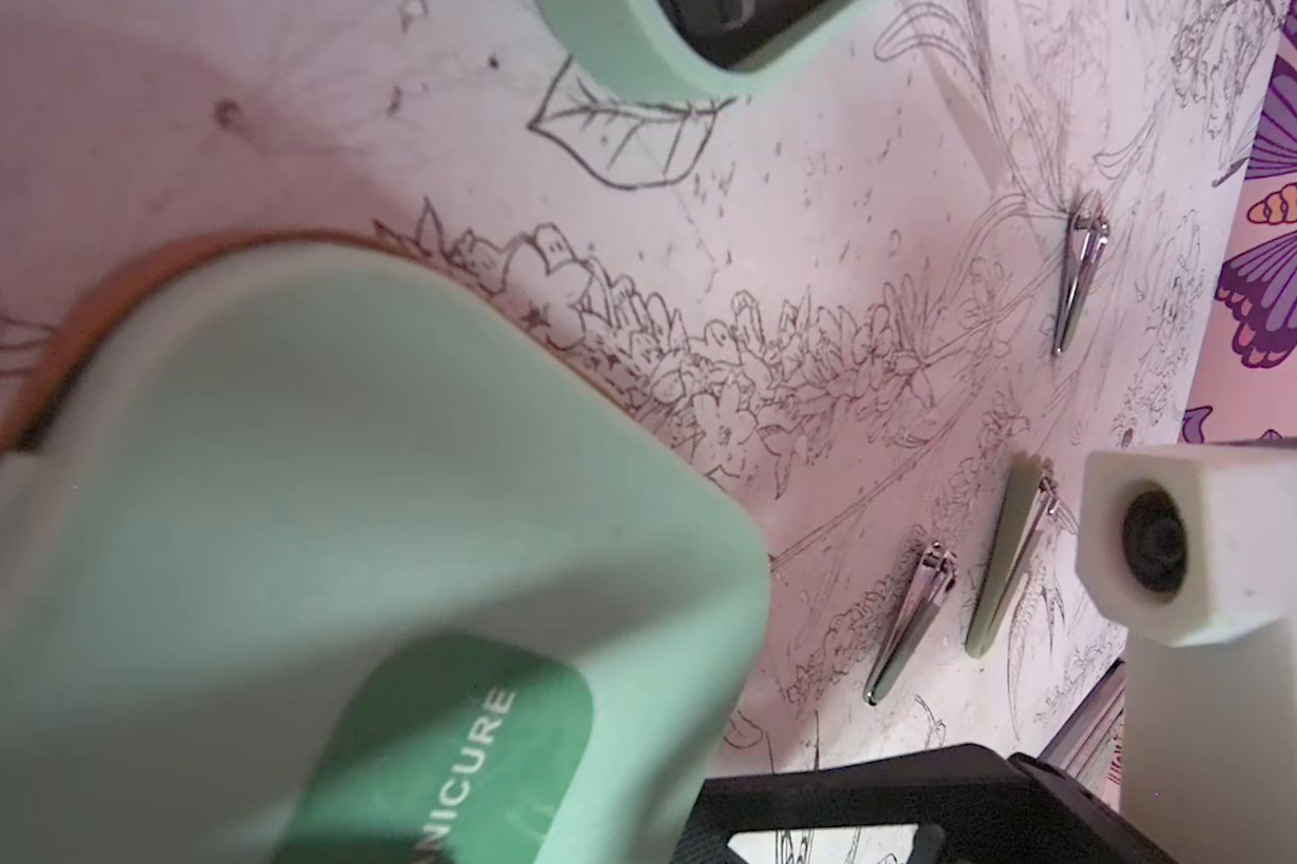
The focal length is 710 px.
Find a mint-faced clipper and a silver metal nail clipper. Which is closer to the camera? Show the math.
Mint-faced clipper: pixel (1014, 562), depth ≈ 29.1 cm
Silver metal nail clipper: pixel (916, 623), depth ≈ 23.6 cm
Depths: 23.6 < 29.1
Answer: silver metal nail clipper
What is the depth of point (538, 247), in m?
0.109
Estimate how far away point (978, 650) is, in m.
0.298
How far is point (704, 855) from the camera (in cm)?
14.8
